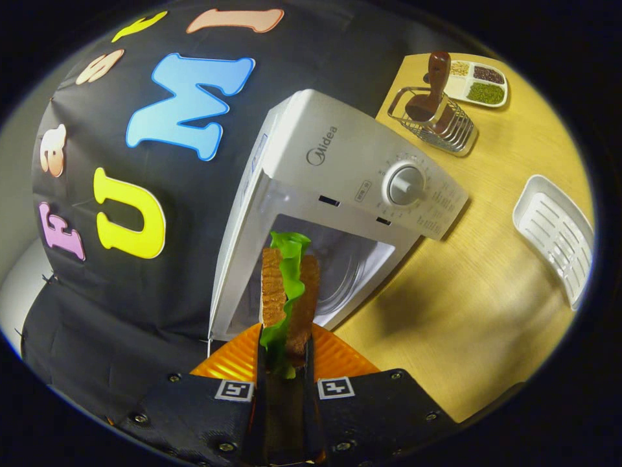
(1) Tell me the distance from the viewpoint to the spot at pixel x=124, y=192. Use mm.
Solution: 414 millimetres.
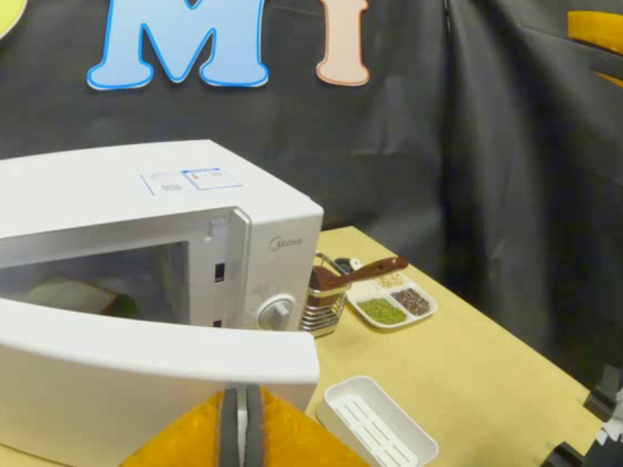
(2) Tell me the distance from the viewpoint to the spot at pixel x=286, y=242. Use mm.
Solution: 322 millimetres.
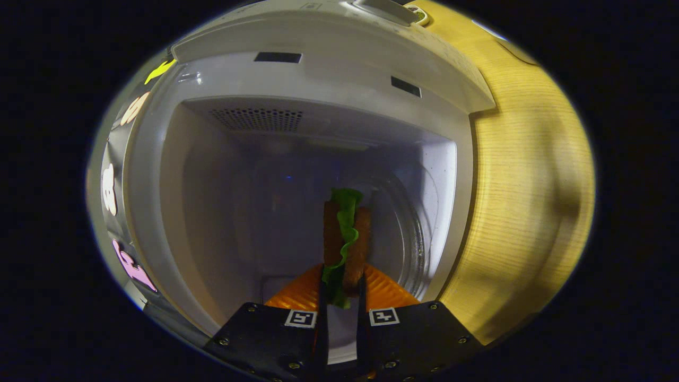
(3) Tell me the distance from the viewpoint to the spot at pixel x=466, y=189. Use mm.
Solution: 107 millimetres.
